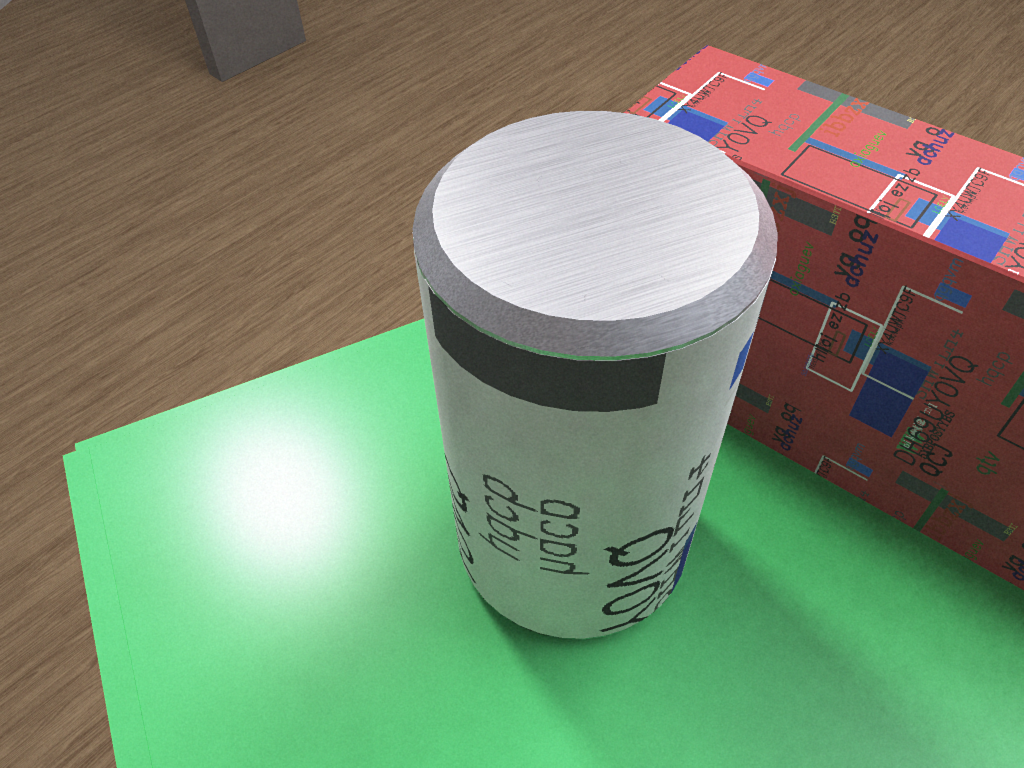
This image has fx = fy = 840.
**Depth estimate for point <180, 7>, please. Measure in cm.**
Around 308.9 cm.

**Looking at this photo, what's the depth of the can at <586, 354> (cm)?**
Around 13.2 cm.

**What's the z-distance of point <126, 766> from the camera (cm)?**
Around 20.7 cm.

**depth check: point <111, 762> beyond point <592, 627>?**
Yes.

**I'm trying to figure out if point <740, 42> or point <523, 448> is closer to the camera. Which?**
Point <523, 448>.

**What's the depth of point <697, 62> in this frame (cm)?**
Around 23.0 cm.

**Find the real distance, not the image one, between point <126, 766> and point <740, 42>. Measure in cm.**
Around 304.8 cm.

